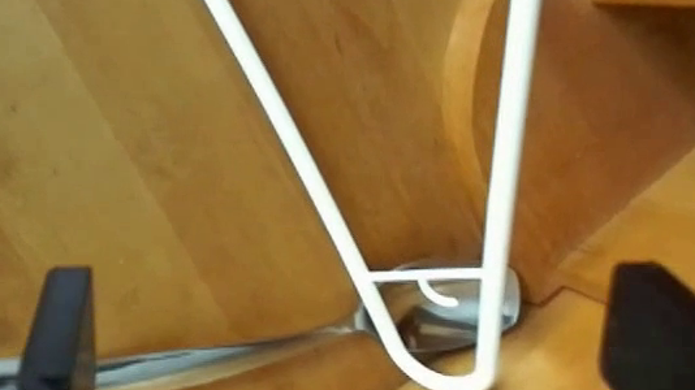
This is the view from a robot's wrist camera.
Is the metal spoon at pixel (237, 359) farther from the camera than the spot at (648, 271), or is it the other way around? metal spoon at pixel (237, 359)
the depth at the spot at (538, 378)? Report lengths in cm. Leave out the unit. 37.8
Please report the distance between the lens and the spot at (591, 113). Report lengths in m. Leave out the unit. 0.401
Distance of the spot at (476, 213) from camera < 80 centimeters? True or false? True.
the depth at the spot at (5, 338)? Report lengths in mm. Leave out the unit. 309
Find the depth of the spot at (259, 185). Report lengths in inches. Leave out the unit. 13.7
